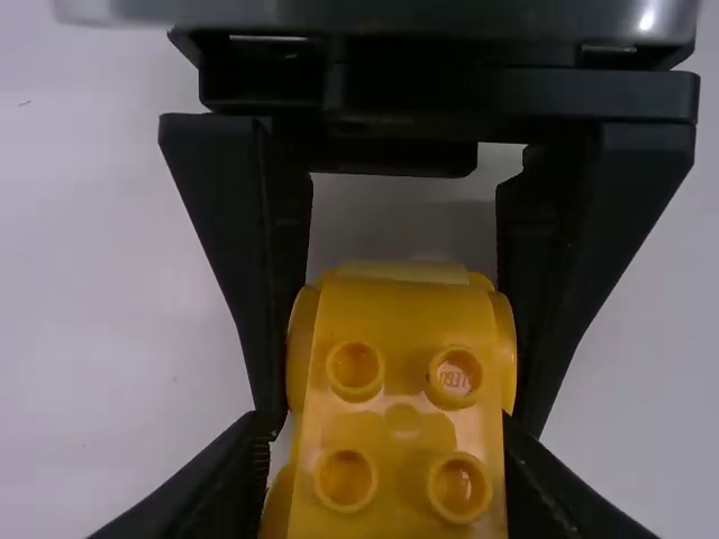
Operator: How far is the yellow block near (407, 422) from the fingertips, broken down into sideways, up-down and forward-back?
A) right: 1 centimeter, then up: 2 centimeters, then back: 2 centimeters
B) right: 1 centimeter, then down: 2 centimeters, then back: 2 centimeters
Robot: A)
